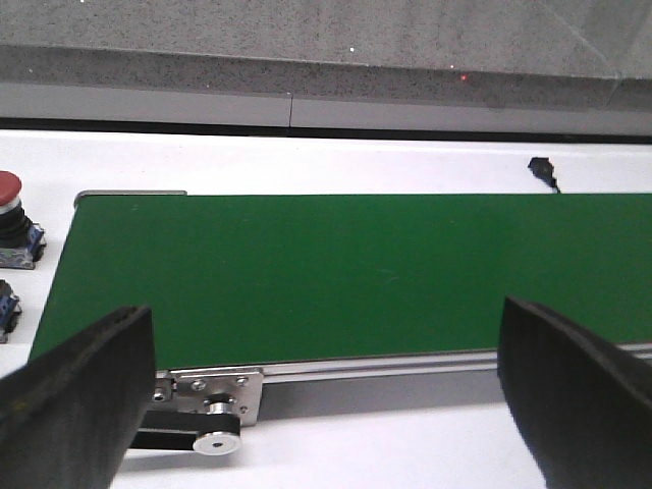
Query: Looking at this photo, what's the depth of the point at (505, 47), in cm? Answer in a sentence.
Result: In this image, the depth of the point at (505, 47) is roughly 58.8 cm.
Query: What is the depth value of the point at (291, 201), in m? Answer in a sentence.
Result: The point at (291, 201) lies at roughly 0.396 m from the camera.
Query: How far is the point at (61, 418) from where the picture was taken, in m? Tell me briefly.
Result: The depth of the point at (61, 418) is 0.068 m.
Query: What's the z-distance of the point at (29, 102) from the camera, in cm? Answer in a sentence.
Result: The camera sees the point at (29, 102) at a depth of 51.5 cm.
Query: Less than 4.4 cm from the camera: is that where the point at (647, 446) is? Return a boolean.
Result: False
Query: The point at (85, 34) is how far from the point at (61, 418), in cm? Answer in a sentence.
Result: Taking depth into account, the point at (61, 418) and the point at (85, 34) are 51.2 cm apart.
